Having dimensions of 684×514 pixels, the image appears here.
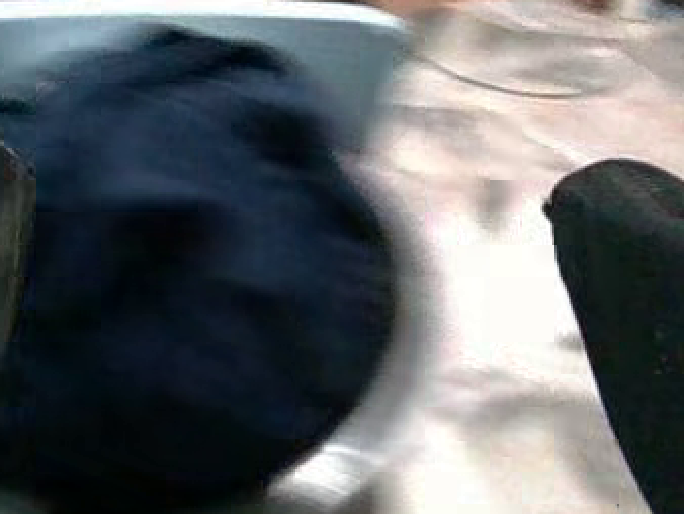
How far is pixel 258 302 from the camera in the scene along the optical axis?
327 mm

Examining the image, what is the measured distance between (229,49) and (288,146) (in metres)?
0.071

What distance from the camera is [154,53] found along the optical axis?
0.397 m

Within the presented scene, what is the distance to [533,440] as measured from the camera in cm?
113.2

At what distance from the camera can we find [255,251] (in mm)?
330

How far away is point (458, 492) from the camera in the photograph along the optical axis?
1060 millimetres

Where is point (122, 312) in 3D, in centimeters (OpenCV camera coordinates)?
(-8.3, 2.1, 30.2)

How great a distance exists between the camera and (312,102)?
0.427 meters

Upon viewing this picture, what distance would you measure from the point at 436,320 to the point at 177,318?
0.592 ft

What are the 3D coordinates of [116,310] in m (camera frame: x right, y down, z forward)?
(-0.085, 0.020, 0.301)

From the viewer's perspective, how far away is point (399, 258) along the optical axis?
1.525 feet

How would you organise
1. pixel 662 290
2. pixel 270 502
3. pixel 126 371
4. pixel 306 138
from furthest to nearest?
pixel 306 138
pixel 270 502
pixel 126 371
pixel 662 290

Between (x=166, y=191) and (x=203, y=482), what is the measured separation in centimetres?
11.7

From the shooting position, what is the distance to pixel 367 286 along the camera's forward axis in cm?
41.2

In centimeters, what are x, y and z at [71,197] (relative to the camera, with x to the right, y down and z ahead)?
(-10.4, -2.3, 30.3)

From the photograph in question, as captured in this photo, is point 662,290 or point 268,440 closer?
point 662,290

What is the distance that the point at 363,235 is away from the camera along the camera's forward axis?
42.0 cm

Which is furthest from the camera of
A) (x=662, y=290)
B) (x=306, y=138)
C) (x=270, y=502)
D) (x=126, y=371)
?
(x=306, y=138)

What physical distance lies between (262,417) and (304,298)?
2.00 inches

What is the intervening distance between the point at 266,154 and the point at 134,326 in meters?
0.109

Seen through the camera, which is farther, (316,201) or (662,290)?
(316,201)
